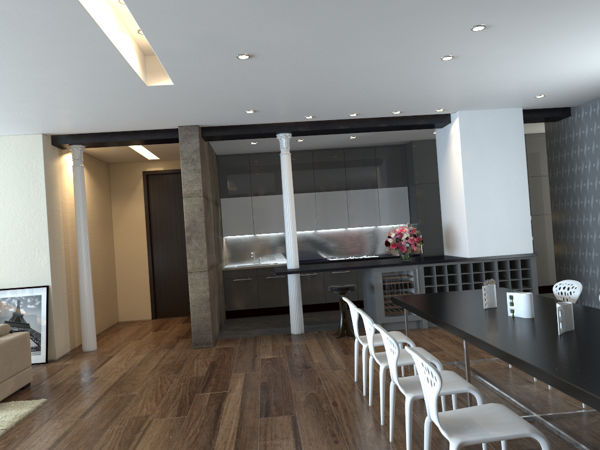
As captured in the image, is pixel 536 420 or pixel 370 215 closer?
pixel 536 420

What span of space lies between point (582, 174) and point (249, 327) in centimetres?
548

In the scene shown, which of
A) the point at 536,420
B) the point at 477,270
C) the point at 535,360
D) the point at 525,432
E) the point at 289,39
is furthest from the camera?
the point at 477,270

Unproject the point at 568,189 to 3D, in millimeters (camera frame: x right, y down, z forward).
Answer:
(4072, -537, 7876)

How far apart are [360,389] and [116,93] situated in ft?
12.3

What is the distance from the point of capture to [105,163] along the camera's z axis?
9.62 m

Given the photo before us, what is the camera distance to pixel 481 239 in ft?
23.8

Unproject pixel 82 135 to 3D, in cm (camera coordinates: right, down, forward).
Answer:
(-301, -125, 719)

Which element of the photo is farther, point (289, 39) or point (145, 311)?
point (145, 311)

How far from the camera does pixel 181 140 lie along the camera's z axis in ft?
22.9

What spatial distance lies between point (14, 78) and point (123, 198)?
529cm

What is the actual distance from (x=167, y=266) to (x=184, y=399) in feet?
17.8

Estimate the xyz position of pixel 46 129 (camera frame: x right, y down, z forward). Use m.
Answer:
(-3.26, -1.22, 6.68)

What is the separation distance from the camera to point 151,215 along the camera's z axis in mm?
9913

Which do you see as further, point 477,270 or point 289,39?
point 477,270

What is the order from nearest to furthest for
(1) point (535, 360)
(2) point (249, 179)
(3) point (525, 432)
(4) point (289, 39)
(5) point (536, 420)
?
(3) point (525, 432), (1) point (535, 360), (5) point (536, 420), (4) point (289, 39), (2) point (249, 179)

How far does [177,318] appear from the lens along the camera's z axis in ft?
32.0

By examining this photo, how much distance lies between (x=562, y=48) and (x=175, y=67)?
3.56 meters

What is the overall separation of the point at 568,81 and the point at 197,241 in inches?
196

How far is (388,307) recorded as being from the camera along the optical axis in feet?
23.6

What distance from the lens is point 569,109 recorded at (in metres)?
7.68

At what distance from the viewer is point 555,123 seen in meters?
8.09

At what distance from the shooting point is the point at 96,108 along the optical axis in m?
5.82
